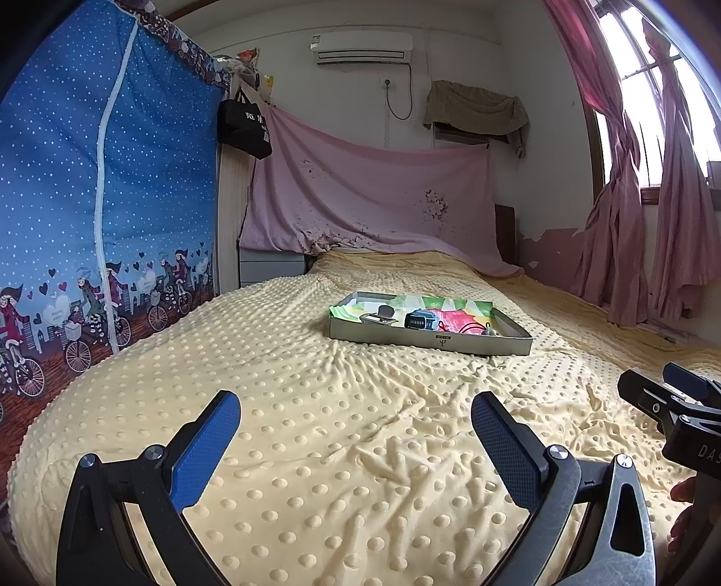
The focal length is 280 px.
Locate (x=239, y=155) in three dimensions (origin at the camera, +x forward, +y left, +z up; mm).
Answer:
(1386, 708, 967)

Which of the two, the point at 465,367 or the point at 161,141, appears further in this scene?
the point at 161,141

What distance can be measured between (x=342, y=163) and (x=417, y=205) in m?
0.60

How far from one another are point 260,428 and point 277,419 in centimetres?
2.1

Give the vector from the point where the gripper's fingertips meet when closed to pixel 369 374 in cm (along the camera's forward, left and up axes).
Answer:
(20.3, -1.7, -3.8)

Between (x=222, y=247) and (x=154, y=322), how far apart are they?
2.392 ft

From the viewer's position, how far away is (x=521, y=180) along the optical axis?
5.452 feet

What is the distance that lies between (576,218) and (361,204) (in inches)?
53.57

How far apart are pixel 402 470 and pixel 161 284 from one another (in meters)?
1.00

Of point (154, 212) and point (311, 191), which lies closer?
point (154, 212)

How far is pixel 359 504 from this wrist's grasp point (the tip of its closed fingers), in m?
0.10

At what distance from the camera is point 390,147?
5.828ft

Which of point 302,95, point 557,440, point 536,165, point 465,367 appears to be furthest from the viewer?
point 302,95

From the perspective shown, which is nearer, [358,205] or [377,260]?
[377,260]

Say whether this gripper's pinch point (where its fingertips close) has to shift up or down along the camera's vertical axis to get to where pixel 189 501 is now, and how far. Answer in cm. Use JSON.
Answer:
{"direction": "down", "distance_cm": 2.2}

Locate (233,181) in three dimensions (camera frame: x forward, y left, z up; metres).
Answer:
(1.386, 0.723, 0.779)

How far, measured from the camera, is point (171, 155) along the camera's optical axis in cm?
75.3

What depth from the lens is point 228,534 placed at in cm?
12.6

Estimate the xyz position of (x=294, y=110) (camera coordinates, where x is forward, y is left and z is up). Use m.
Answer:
(1.689, 0.482, 1.584)

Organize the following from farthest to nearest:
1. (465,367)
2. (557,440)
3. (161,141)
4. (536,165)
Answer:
1. (536,165)
2. (161,141)
3. (465,367)
4. (557,440)

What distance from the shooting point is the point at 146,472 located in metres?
0.05

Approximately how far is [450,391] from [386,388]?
0.08 meters

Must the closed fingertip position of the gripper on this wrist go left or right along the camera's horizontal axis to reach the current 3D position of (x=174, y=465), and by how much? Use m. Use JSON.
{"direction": "left", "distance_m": 0.052}

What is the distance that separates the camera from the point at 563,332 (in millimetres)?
696

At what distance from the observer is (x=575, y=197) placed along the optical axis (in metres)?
1.08

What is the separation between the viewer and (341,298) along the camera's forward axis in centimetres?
68.1

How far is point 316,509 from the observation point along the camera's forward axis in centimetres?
15.9
